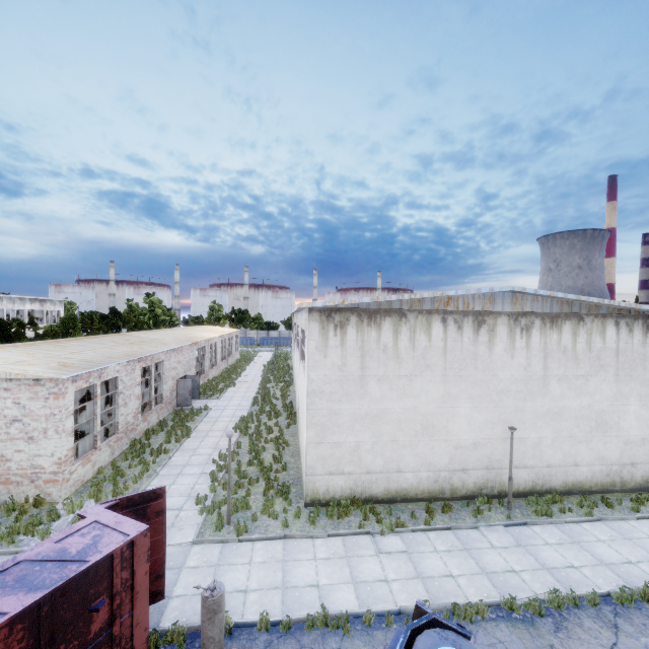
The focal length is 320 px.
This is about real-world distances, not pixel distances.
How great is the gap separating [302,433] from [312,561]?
227 inches

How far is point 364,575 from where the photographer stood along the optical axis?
959 cm

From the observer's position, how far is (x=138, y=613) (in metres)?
6.61

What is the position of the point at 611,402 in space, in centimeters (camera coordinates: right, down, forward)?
(1274, 344, 1438)

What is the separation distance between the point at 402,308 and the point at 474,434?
6.16m

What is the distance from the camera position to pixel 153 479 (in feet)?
48.9

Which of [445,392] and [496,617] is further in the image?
[445,392]

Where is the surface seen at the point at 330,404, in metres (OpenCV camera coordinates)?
(0.22, 3.18, 12.97)

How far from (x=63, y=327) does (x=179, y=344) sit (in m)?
21.1

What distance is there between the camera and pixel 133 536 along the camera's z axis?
647 cm

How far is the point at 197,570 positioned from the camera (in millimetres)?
9656

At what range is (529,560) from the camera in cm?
1033

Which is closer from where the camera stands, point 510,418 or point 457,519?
point 457,519

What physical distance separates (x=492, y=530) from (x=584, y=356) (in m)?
8.43

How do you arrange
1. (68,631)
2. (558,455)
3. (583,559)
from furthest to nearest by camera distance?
(558,455)
(583,559)
(68,631)

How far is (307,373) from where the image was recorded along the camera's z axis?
12836 millimetres

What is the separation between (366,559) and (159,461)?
11.8 metres

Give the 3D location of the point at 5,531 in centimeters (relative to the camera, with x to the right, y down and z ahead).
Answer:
(-1100, 715, 1119)

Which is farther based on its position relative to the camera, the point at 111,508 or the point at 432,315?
the point at 432,315

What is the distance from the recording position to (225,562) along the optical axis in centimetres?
1000

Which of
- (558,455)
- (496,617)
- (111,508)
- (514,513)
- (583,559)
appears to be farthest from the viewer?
(558,455)

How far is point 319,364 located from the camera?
12.9m

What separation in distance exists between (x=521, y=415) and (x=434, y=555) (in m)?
6.96
